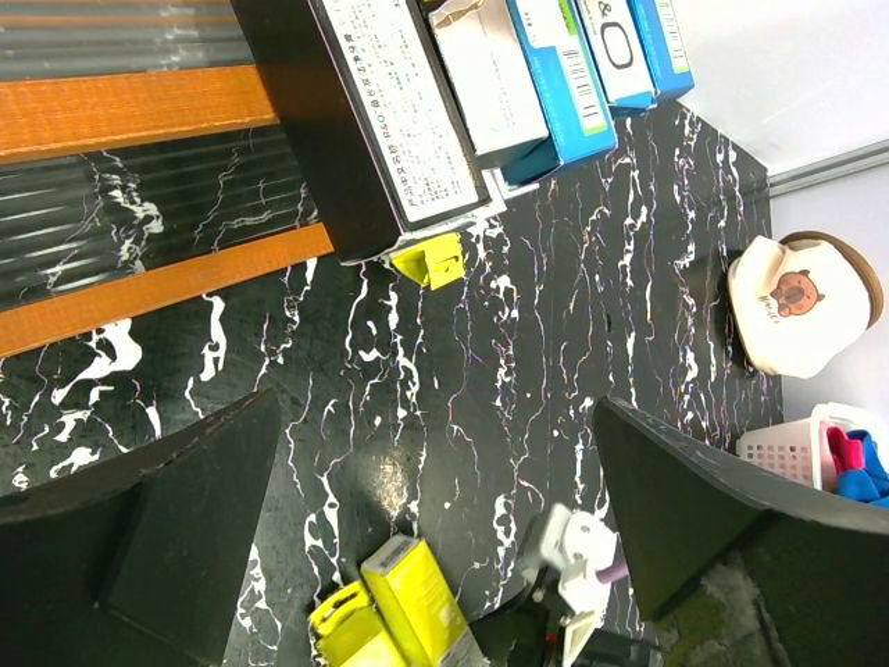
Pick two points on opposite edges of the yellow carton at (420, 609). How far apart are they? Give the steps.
True span ≈ 4.7 cm
Opposite edges: (388, 626), (451, 594)
Span in the image = √((451 - 388)² + (626 - 594)²) = 71 px
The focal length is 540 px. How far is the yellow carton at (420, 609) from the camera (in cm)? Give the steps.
Distance from the camera = focal length · true span / span in the image = 540 · 4.7 / 71 = 35.7 cm
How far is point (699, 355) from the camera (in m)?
0.676
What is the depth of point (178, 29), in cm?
33.6
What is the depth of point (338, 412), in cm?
37.5
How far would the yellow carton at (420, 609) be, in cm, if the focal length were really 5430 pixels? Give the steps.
Distance from the camera = focal length · true span / span in the image = 5430 · 4.7 / 71 = 359.5 cm
